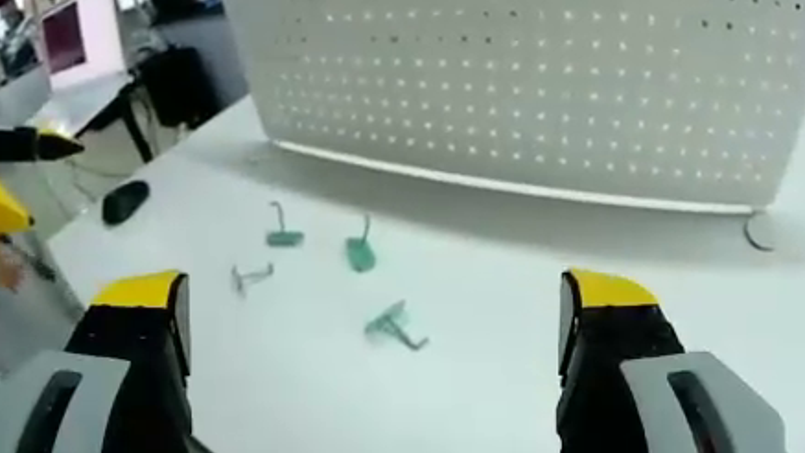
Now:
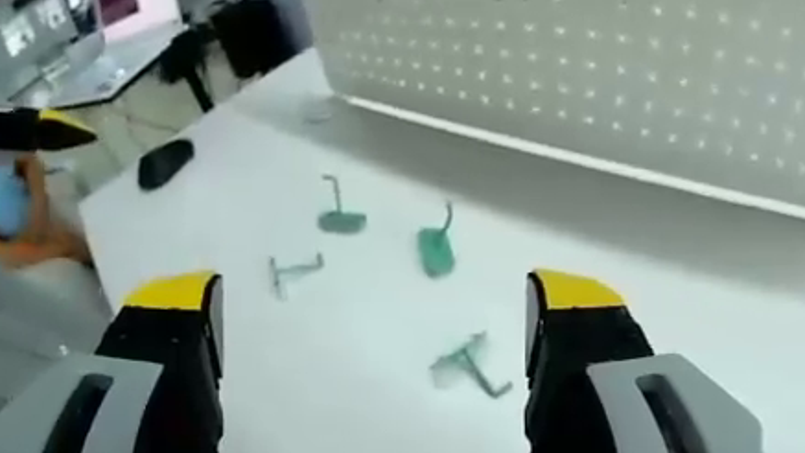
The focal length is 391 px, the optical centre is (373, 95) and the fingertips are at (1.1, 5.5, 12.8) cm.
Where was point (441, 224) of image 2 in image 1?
[361, 232]
